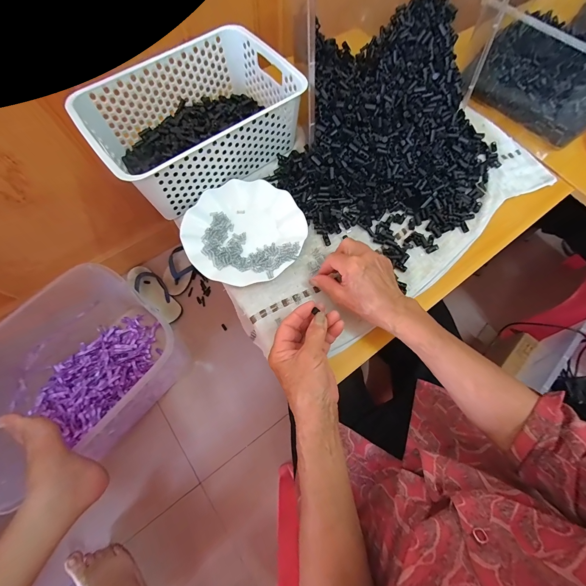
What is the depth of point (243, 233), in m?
0.44
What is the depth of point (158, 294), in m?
0.91
